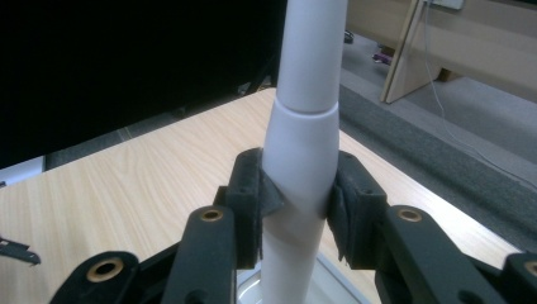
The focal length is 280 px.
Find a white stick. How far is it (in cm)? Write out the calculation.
Location: (300, 148)
Edge pixels: (263, 149), (338, 153)
Size in pixels = √((338 − 263)² + (153 − 149)²) = 75 px
Actual size ≈ 2.3 cm
Depth = focal length × actual size ÷ size in pixels = 280 × 2.3 ÷ 75 = 8.6 cm
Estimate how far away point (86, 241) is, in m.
0.350
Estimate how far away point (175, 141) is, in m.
0.490
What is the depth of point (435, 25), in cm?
140.8
